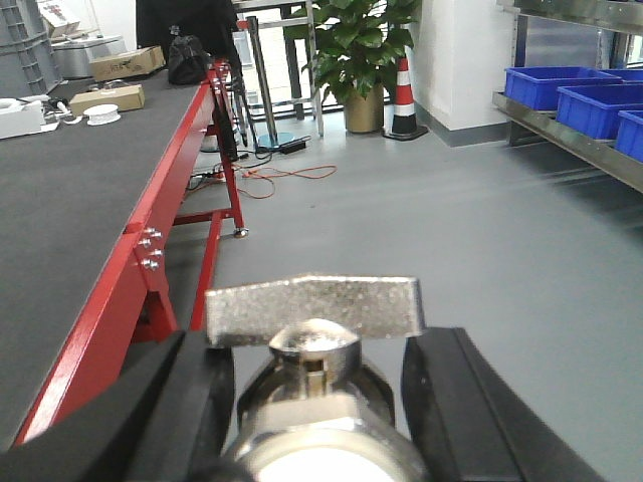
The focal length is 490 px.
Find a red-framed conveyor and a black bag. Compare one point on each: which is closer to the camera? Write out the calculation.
Red-framed conveyor: pixel (70, 202), depth ≈ 104.8 cm
Black bag: pixel (187, 57), depth ≈ 196.9 cm
Comparison: 104.8 < 196.9
Closer: red-framed conveyor
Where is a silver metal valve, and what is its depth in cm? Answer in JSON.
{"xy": [311, 307], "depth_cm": 10.5}
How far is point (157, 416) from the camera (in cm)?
9.3
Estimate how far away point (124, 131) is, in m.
1.480
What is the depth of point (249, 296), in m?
0.106
